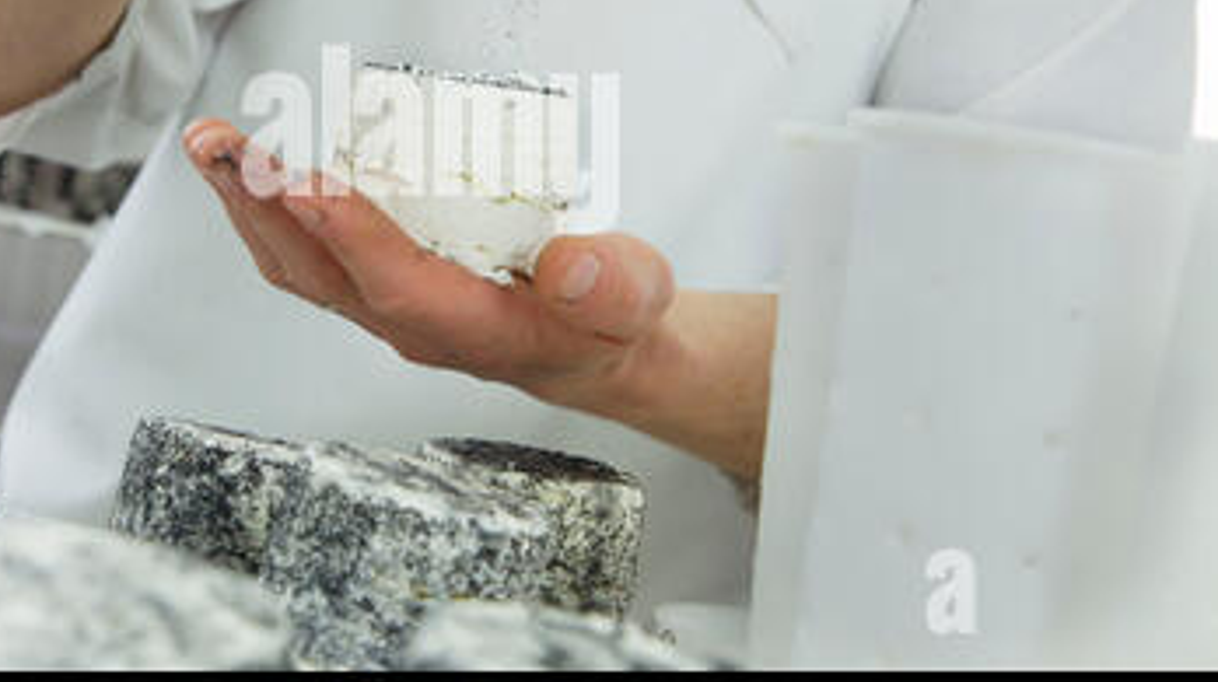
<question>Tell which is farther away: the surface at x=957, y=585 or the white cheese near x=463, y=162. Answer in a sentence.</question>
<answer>Comparing the surface at x=957, y=585 with the white cheese near x=463, y=162, the object at greater depth is the white cheese near x=463, y=162.</answer>
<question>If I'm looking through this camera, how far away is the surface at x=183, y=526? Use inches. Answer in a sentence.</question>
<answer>The distance between the lens and the surface at x=183, y=526 is 27.6 in.</answer>
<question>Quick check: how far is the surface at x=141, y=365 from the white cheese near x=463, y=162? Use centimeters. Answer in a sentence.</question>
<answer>The white cheese near x=463, y=162 lies at a distance from the surface at x=141, y=365 of about 27.6 cm.</answer>
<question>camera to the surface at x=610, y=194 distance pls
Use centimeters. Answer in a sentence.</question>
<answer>Seen from the camera, the surface at x=610, y=194 lies at a depth of 104.4 cm.</answer>
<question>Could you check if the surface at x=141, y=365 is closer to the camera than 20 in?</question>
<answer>no</answer>
